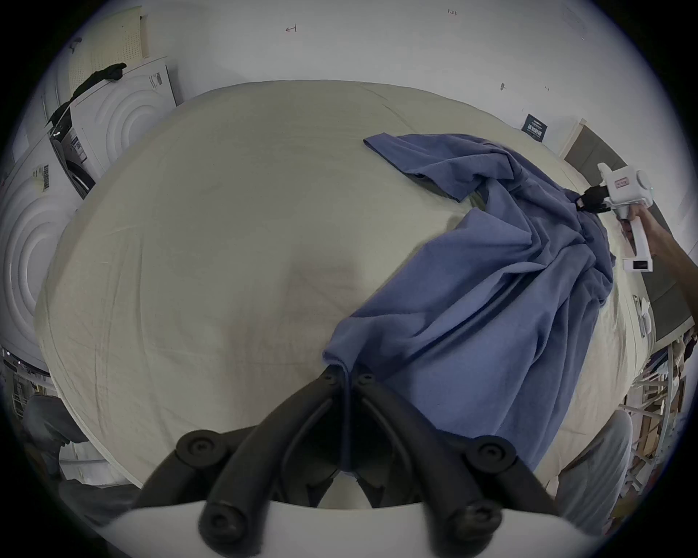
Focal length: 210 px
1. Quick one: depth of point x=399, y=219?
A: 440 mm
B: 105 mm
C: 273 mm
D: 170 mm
D: 170 mm
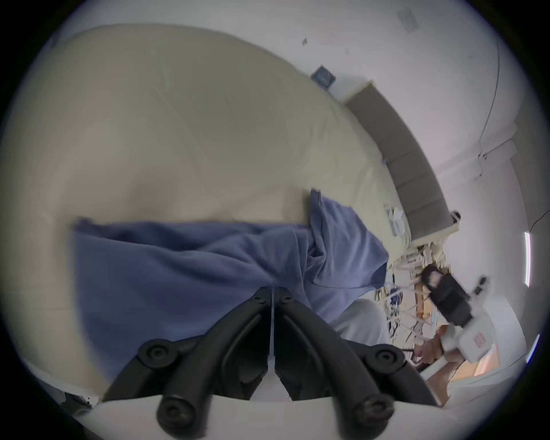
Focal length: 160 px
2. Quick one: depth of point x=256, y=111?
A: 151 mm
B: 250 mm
B: 250 mm
